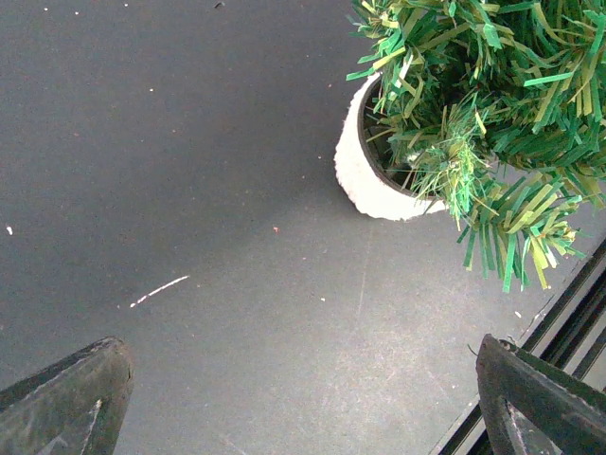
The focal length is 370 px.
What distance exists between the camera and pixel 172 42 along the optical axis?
0.953ft

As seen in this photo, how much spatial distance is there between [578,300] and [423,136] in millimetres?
273

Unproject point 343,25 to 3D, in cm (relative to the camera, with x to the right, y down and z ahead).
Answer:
(3.5, -18.3, 33.0)

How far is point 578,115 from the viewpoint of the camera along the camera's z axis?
101 mm

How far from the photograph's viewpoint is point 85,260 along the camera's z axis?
0.25m

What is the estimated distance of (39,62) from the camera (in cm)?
26.5

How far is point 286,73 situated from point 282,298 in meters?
0.18

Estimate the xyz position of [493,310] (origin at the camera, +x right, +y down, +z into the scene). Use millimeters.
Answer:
(157, 66, 307)

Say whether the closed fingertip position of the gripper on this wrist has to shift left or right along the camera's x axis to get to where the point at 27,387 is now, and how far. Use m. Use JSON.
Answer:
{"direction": "left", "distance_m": 0.054}

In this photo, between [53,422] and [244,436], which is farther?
[244,436]

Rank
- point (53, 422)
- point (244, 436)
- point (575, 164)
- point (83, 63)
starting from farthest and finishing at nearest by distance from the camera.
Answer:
1. point (83, 63)
2. point (244, 436)
3. point (575, 164)
4. point (53, 422)

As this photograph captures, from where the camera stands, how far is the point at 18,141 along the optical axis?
0.822 feet

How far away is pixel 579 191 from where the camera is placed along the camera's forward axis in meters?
0.15

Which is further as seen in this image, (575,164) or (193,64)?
(193,64)

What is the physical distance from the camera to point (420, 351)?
0.28m

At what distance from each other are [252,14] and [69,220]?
0.22 m

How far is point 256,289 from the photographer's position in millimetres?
267

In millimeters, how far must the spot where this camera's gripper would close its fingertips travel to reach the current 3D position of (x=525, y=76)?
107

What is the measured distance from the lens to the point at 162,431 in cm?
23.6

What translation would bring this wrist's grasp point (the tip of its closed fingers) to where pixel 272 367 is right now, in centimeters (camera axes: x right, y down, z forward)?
(-2.3, 6.2, 16.3)

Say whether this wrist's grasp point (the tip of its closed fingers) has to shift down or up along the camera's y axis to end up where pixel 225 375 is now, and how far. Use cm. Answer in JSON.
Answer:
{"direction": "down", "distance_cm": 6.5}

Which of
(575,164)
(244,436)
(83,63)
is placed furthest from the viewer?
(83,63)

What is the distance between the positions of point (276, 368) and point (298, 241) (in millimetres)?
92

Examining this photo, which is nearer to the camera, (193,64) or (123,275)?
(123,275)

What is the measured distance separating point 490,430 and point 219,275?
20.6cm

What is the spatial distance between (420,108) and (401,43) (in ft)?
0.15

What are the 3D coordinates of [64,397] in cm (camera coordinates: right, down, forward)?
(-4.8, 3.3, 7.3)
